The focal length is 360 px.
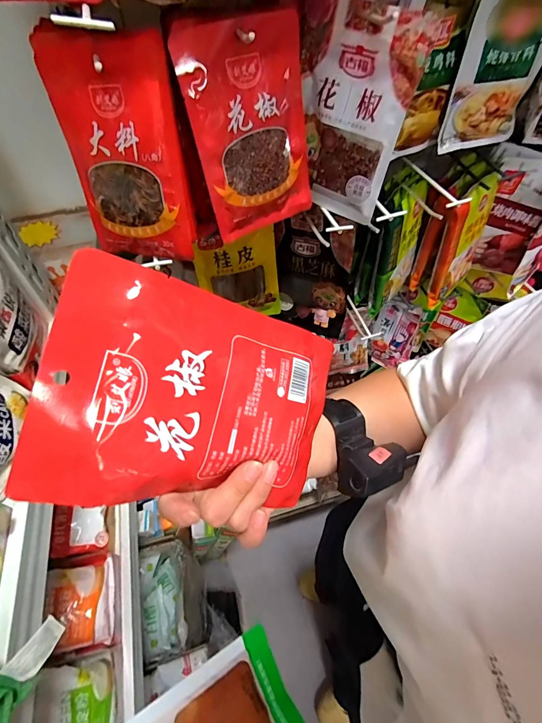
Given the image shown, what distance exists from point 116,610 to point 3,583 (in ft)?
1.27

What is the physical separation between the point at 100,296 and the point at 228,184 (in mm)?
284

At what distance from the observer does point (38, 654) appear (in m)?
0.34

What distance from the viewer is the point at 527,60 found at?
1.515ft

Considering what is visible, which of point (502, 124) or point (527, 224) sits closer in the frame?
point (502, 124)

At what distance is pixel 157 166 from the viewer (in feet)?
1.20

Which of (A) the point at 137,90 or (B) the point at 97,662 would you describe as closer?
(A) the point at 137,90

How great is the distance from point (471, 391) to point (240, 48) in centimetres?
39.0

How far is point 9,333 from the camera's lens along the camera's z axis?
49.9cm

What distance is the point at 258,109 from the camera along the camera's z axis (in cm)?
38.8

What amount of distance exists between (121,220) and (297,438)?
1.082ft

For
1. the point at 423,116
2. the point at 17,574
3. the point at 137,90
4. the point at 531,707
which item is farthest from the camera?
the point at 423,116

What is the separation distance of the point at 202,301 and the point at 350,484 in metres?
0.18

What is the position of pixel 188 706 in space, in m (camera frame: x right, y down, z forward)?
(-0.060, 0.248, 0.260)

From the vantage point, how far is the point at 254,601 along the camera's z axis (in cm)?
111.1

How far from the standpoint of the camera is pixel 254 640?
1.035ft

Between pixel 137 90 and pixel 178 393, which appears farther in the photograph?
pixel 137 90

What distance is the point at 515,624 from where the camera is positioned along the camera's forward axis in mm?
177

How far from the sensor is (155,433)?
0.689 ft

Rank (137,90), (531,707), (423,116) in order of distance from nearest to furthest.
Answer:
(531,707)
(137,90)
(423,116)

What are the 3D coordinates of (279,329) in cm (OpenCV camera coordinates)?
(0.6, -2.3, 26.4)

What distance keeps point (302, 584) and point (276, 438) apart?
3.778ft

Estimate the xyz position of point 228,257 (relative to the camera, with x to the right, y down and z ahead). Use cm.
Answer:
(-6.7, -16.4, 56.3)
